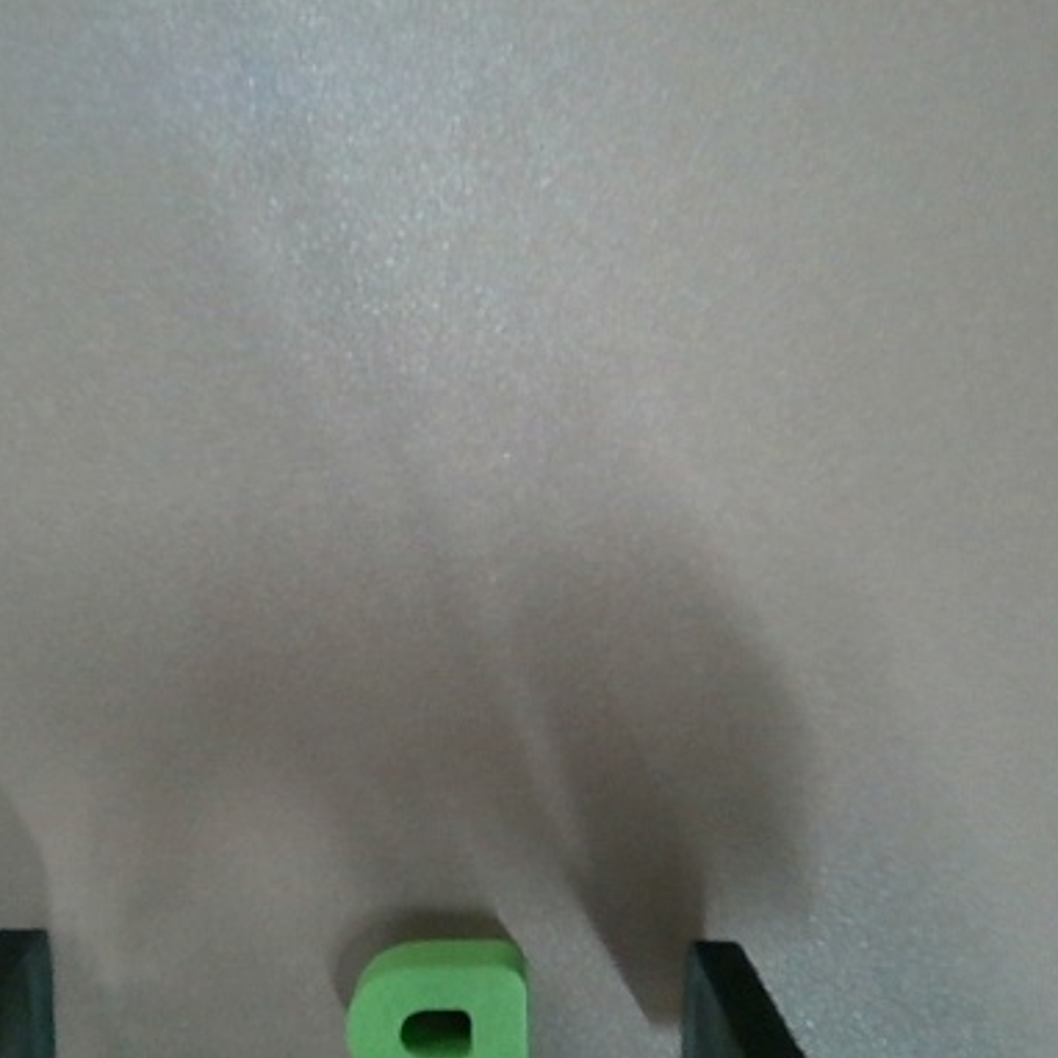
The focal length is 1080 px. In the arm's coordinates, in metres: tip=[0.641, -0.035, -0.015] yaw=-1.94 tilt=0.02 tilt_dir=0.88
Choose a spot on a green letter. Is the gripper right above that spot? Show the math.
Green letter: at (438, 1009)
Spot straight below the gripper: (370, 991)
Error right in the image ≈ 0.011 m
Error up in the image ≈ 0.004 m
Image right, in the arm's axes = (cos(yaw), sin(yaw)) = (cos(-1.94), sin(-1.94)) = (-0.361, -0.933)
Image up, in the arm's axes = (-sin(yaw), cos(yaw)) = (0.933, -0.361)
Move = error right × image right + error up × image up = 0.011 × (-0.361, -0.933) + 0.004 × (0.933, -0.361) = (0.000, -0.012) m
New position = tip + move = (0.641, -0.035) + (0.000, -0.012) = (0.641, -0.047) m
Distance to move = √(0.000² + (-0.012)²) = 0.012 m
Lined up (within 0.02 m)? 0.012 < 0.02, so yes
